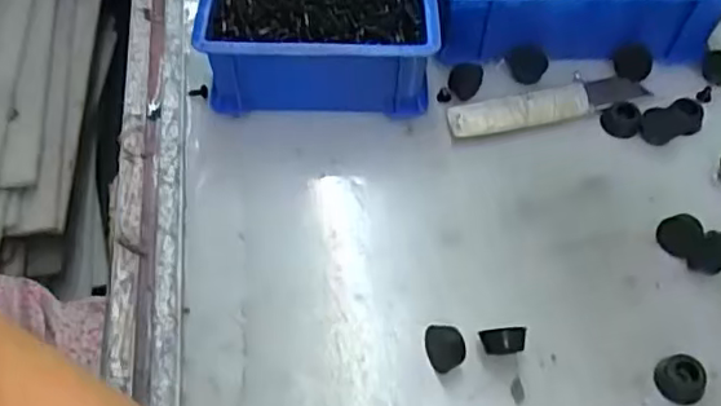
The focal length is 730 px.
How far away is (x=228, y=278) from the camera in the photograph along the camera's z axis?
1.361 ft

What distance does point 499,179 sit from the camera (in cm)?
44.7

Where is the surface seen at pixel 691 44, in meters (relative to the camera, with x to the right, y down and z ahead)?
(0.218, -0.104, 0.481)

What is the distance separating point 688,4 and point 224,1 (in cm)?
28.8

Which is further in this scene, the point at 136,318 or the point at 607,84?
the point at 607,84

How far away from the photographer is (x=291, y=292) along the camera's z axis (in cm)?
41.1

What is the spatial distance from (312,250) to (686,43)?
0.925ft

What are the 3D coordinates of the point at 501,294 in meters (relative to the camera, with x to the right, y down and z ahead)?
(0.079, 0.051, 0.409)

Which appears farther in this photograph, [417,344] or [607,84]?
[607,84]

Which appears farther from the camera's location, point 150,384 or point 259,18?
point 259,18

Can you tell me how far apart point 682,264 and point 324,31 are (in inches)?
9.58

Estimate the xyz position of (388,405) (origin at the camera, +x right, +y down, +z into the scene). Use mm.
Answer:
(14, 103, 377)

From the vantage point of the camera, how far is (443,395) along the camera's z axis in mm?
381

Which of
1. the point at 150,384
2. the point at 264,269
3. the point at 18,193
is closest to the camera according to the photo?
the point at 150,384

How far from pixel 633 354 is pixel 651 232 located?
79mm

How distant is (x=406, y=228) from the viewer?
1.413 ft

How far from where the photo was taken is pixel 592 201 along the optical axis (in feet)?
1.455

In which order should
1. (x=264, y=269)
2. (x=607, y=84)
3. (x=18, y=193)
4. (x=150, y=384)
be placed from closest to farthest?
(x=150, y=384)
(x=264, y=269)
(x=607, y=84)
(x=18, y=193)

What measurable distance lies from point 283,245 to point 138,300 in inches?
3.39

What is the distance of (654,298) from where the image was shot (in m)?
0.409

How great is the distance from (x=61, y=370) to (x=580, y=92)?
355mm

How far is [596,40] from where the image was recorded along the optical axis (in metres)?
0.487

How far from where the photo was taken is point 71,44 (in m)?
1.022
